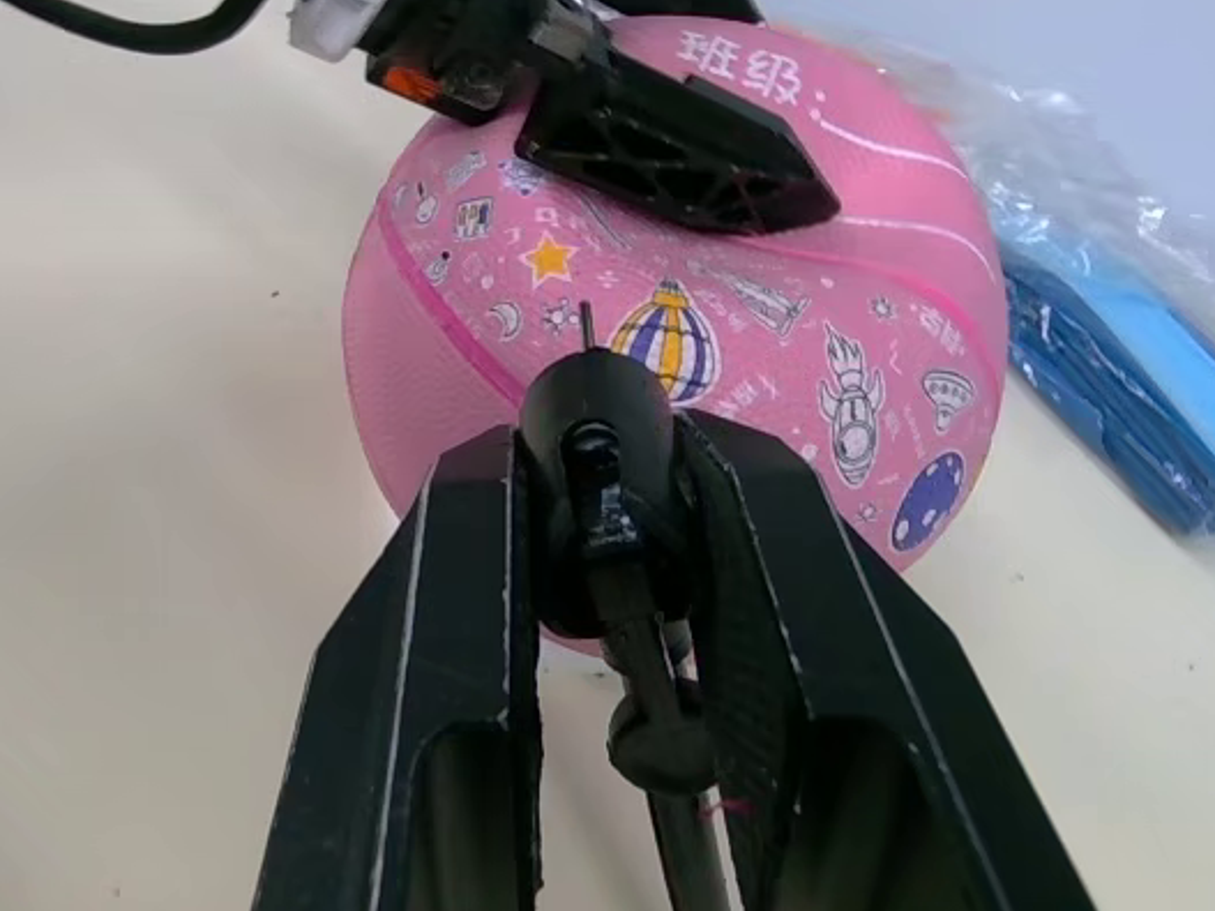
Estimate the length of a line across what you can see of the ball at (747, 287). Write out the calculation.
Real size ≈ 14.7 cm
Endpoints: (361, 243), (1004, 317)
Apparent size = √((1004 - 361)² + (317 - 243)²) = 647 px
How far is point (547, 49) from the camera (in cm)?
16.6
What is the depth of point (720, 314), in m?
0.175
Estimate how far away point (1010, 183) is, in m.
0.526
